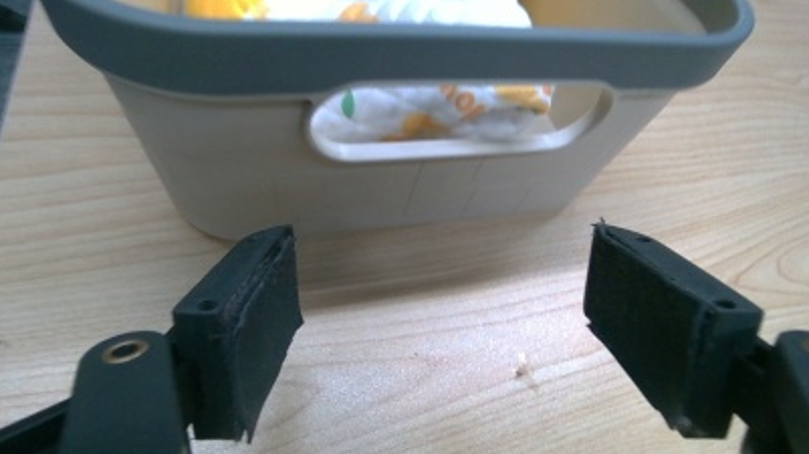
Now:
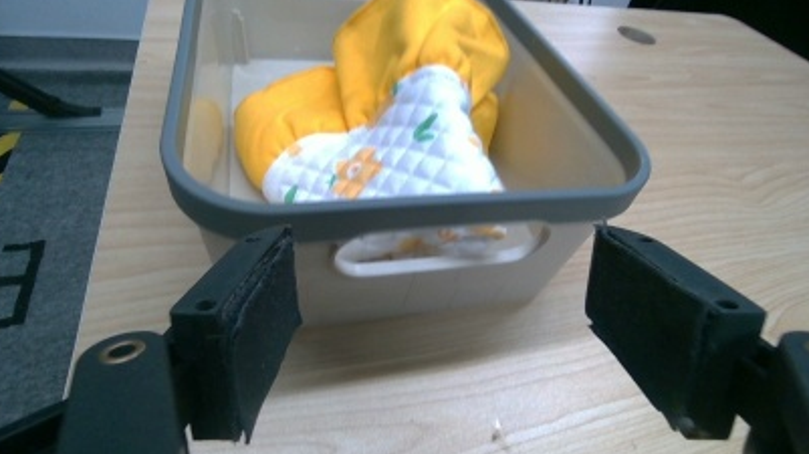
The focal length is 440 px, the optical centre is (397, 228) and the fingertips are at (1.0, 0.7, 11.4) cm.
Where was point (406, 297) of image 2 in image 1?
[409, 200]
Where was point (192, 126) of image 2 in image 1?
out of view
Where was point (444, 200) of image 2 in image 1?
[466, 33]
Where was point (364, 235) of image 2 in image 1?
[350, 89]
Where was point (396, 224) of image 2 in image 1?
[395, 73]
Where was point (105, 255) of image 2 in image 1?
[12, 147]
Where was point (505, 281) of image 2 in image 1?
[537, 181]
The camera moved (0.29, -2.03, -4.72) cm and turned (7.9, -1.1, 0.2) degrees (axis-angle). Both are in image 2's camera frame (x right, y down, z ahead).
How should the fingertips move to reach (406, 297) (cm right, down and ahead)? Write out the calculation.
Match in image 1: (409, 200)
Lens distortion: small
Without the rotation = (409, 200) rotated by (-7.9, 1.1, -0.2) degrees = (417, 261)
Shift in y = 261 - 297 = -36 px
Pixels from centre = 261 - 228 = 33 px
Depth = (focal length · move down - pixels from centre · move ahead) / shift = (440 · (-2.03) - 33 · (-4.72)) / (-36) = (-893.2 - (-155.76)) / (-36) = -737.44 / (-36) = 20.5 cm
Right of the camera = (x - centre x) · depth / focal length = (406 - 397) · 20.5 / 440 = 0.4 cm
Down from the camera = (y - centre y) · depth / focal length = (297 - 228) · 20.5 / 440 = 3.2 cm
From the fingertips = (right, down, depth) - fingertips = (0.4, 3.2, 20.5) - (1.0, 0.7, 11.4) = (-0.6, 2.5, 9.1) cm
Would closing now pinch that exact spot? no
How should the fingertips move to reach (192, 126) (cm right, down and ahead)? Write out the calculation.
Match in image 1: out of view, so can't triangulate
Estimated depth ≈ 17.7 cm
Right of the camera = (x - centre x) · depth / focal length = (192 - 397) · 17.7 / 440 = -8.2 cm
Down from the camera = (y - centre y) · depth / focal length = (126 - 228) · 17.7 / 440 = -4.1 cm
From the fingertips = (right, down, depth) - fingertips = (-8.2, -4.1, 17.7) - (1.0, 0.7, 11.4) = (-9.2, -4.8, 6.3) cm
Would closing now pinch that exact spot? no
